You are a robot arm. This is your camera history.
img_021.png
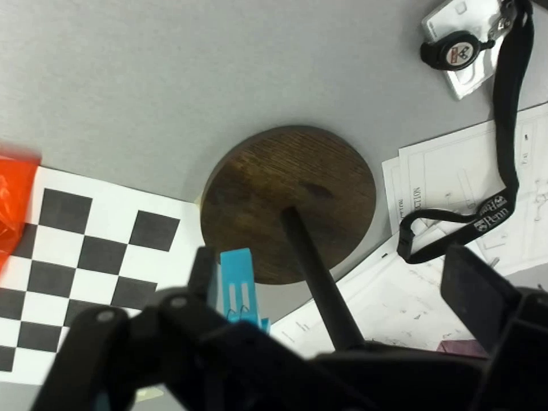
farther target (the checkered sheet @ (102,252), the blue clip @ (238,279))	checkered sheet
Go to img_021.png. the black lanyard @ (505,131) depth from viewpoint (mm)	392
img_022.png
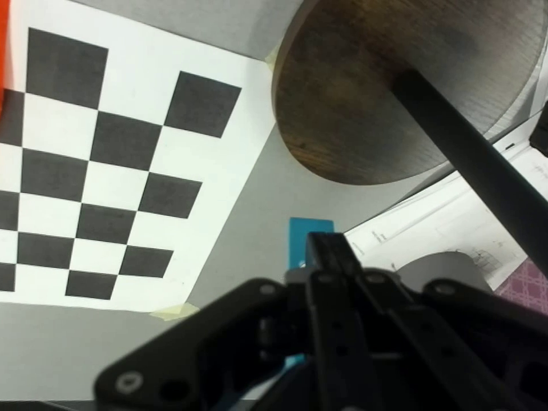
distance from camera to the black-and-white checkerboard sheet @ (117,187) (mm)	295
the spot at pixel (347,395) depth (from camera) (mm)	75
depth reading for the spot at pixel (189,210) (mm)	324
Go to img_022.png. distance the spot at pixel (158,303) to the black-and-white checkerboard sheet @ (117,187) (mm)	156
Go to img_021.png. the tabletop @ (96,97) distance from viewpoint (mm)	319
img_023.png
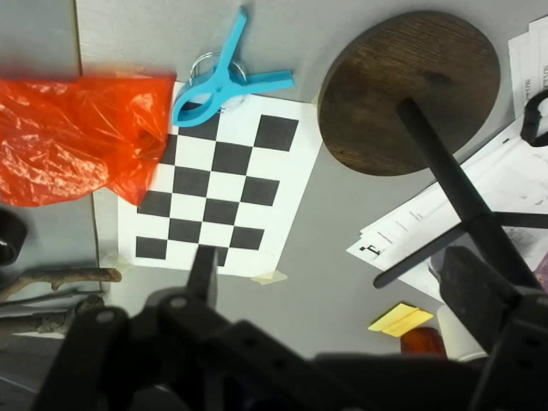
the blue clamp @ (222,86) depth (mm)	380
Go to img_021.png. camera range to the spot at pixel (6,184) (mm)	326
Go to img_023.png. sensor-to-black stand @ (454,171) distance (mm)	316
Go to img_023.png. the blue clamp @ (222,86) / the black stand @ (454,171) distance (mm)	207
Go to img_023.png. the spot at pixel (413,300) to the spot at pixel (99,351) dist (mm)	625
